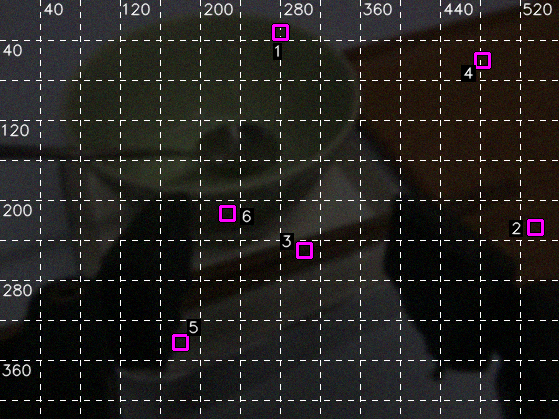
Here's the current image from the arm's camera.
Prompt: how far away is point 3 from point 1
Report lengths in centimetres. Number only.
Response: 11

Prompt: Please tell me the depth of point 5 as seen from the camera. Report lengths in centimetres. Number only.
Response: 15

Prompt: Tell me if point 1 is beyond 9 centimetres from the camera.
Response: yes

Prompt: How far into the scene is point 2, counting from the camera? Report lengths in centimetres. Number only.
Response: 20

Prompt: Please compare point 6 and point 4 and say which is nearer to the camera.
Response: point 6

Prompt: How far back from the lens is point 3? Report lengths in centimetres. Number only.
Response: 16

